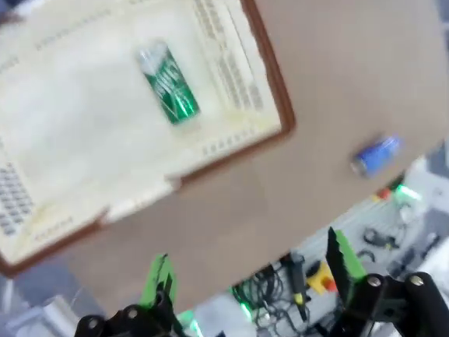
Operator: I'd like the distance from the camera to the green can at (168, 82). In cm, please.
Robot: approximately 39.4 cm
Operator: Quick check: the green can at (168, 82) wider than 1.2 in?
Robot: yes
